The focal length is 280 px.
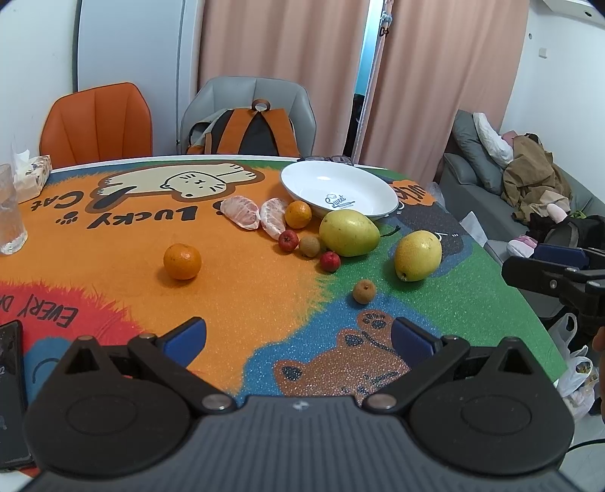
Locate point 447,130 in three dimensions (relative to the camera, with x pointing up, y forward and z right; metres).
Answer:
(0.956, 1.832, 1.148)

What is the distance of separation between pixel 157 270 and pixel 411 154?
2.02 m

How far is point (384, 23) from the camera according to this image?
1.22 metres

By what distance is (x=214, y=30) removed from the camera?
3.662ft

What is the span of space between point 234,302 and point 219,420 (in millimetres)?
240

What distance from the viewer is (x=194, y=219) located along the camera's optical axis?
39.3 cm

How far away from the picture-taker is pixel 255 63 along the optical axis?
1.31 meters

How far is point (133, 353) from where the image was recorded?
0.255ft

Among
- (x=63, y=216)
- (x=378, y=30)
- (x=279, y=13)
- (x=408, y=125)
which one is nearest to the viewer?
(x=63, y=216)

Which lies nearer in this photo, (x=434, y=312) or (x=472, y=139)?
(x=434, y=312)

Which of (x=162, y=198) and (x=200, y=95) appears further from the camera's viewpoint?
(x=200, y=95)

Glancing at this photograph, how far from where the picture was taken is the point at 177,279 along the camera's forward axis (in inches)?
11.28

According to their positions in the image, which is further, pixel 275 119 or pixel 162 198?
pixel 275 119

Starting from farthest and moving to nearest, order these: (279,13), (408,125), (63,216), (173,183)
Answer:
(408,125) > (279,13) > (173,183) > (63,216)

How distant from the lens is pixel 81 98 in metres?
0.72

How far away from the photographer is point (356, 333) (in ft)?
0.91

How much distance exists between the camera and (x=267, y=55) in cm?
129.9

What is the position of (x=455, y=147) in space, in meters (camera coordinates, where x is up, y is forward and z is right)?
(0.865, 1.949, 1.275)

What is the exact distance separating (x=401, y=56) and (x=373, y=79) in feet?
0.87

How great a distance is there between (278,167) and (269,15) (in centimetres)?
126.5

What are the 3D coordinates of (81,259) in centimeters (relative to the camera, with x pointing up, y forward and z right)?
(-0.9, 28.7, -28.7)

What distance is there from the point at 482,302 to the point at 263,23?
5.395ft

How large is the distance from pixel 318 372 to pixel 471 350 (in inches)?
6.93
